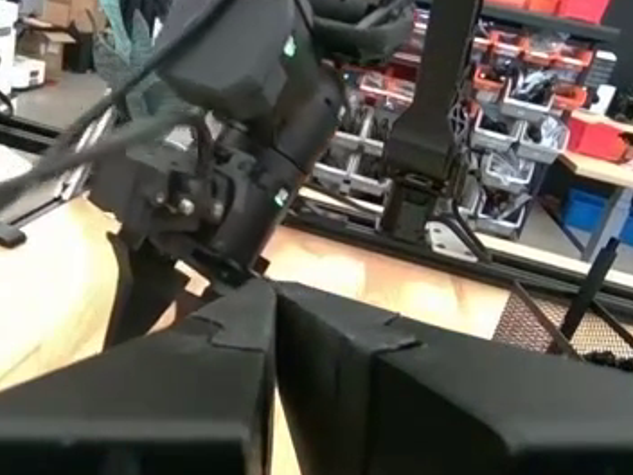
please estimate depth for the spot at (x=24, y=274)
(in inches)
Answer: approx. 17.3 inches
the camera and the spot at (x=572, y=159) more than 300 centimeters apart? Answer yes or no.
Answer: no
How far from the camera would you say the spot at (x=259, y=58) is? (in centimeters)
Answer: approx. 24.6 centimeters
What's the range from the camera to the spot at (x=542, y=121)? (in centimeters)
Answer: approx. 209.1 centimeters
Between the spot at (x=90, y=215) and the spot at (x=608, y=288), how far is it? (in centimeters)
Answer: approx. 58.7 centimeters
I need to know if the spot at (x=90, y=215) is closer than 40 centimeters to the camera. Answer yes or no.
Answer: no
